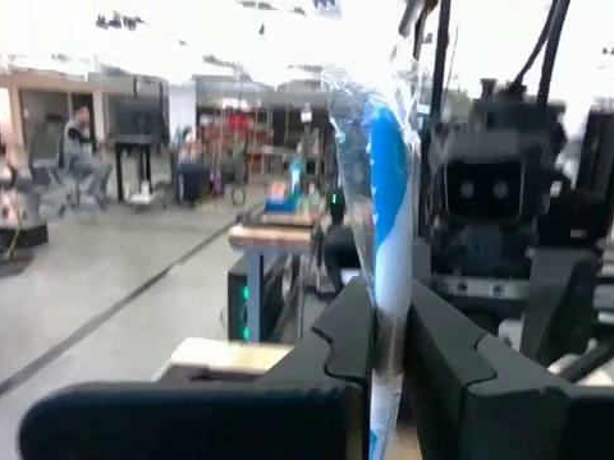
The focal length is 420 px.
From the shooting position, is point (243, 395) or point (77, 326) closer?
point (243, 395)

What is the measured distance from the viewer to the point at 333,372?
6.1cm

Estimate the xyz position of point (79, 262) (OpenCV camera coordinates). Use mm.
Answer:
(-2047, 297, 3960)

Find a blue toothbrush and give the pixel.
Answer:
(386, 192)

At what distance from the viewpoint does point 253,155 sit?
227.76 inches

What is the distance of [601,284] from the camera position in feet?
0.658

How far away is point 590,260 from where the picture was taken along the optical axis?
20.0cm

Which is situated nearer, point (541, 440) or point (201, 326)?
point (541, 440)

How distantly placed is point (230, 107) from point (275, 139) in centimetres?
71.6

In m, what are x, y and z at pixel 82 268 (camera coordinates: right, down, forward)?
(-1.952, 0.343, 3.819)

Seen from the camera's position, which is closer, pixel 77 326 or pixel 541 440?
pixel 541 440

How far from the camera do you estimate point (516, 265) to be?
0.738ft

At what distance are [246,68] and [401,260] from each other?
5882mm

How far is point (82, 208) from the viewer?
228.39 inches

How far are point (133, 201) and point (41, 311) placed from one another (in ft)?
10.346

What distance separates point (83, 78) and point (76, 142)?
0.794m

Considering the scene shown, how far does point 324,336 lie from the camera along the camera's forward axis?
0.073m

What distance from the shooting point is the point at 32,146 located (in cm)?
527.7
